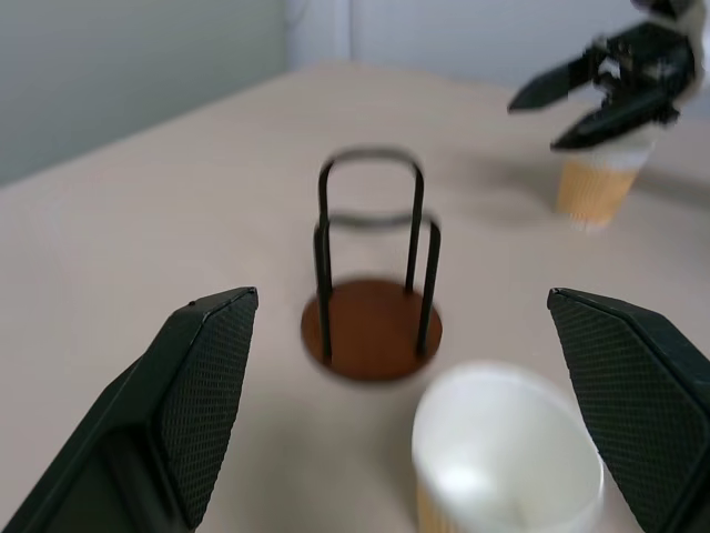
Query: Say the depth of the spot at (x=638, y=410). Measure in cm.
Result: approximately 7.1 centimeters
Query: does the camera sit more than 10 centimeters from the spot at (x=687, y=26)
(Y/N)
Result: Y
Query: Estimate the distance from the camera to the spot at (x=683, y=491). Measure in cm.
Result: approximately 6.2 centimeters
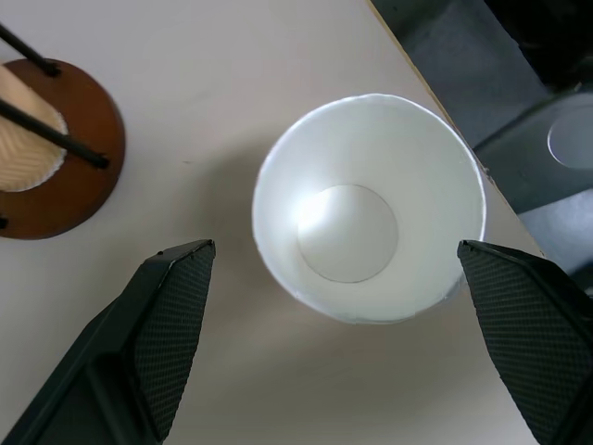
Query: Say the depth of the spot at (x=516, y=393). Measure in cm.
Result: approximately 7.9 centimeters
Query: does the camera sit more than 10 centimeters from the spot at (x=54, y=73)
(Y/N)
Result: Y
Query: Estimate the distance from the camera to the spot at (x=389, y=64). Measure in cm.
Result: approximately 22.0 centimeters
